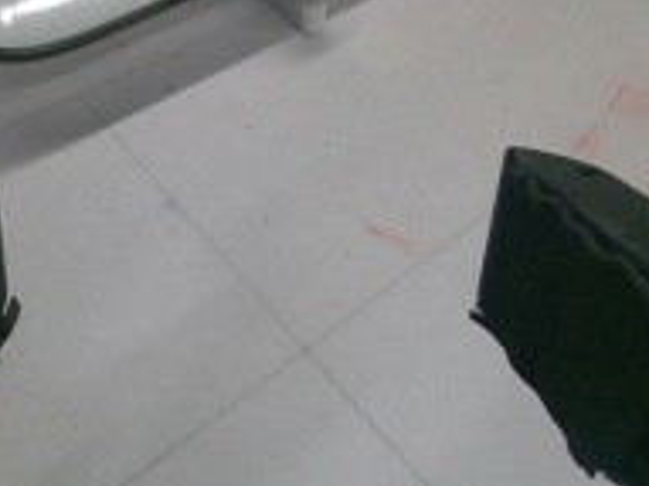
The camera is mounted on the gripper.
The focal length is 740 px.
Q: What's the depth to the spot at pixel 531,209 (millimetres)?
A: 105 millimetres
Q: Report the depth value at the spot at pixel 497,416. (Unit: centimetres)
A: 17.8 centimetres
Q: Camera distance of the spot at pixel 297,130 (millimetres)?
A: 210 millimetres
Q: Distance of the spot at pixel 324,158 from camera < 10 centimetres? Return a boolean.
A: false
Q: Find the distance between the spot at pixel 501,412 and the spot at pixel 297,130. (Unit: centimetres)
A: 9.1 centimetres
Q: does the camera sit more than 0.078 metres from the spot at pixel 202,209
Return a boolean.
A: true
